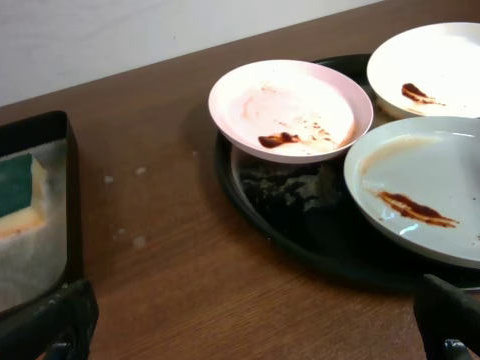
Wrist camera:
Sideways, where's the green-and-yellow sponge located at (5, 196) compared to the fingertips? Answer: 0.238 meters left
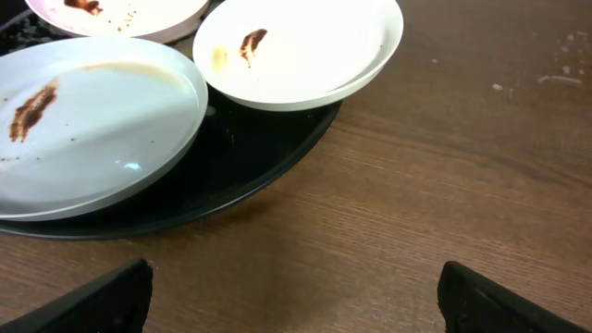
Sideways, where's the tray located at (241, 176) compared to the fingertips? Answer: 0.038 meters left
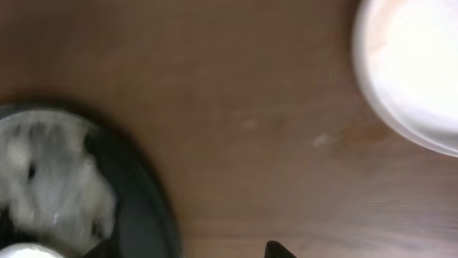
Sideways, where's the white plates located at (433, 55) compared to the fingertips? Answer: 0.201 meters right
